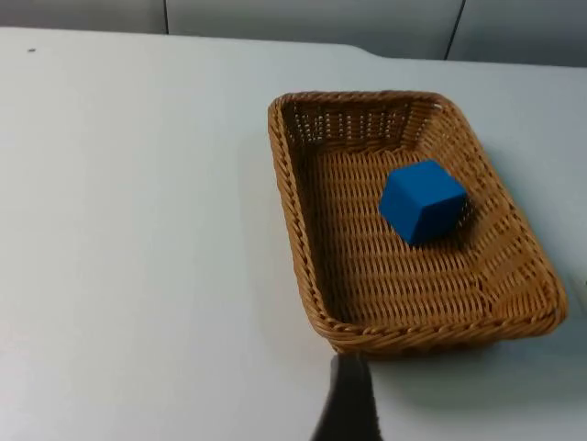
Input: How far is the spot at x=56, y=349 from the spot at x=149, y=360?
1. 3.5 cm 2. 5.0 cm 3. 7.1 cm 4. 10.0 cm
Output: 3
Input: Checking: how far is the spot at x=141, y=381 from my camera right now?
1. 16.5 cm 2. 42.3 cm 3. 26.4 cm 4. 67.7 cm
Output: 2
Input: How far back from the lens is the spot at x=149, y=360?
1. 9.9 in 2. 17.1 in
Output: 2
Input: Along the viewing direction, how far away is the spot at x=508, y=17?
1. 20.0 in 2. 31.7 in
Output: 2
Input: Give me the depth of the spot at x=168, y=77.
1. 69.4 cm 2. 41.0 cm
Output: 1
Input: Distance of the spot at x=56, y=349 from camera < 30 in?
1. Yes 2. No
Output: 1
